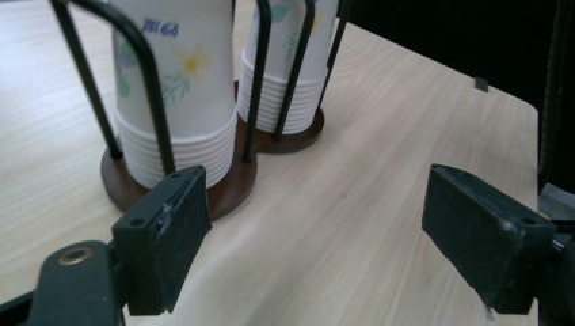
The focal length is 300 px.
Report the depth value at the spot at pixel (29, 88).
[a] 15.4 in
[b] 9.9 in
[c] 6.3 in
b
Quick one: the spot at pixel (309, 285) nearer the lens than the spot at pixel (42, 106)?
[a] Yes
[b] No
a
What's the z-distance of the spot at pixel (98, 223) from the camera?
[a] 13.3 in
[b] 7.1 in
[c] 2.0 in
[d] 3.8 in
b
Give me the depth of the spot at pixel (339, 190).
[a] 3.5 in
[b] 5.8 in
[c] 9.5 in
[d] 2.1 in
c
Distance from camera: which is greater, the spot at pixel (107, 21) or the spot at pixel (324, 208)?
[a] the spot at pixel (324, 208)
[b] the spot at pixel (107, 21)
a
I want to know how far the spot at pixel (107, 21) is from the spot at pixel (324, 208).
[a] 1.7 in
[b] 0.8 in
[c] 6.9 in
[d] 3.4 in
c
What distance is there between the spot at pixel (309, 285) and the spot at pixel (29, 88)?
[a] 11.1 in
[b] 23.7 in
a
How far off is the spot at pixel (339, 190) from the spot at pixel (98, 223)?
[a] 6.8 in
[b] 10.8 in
a
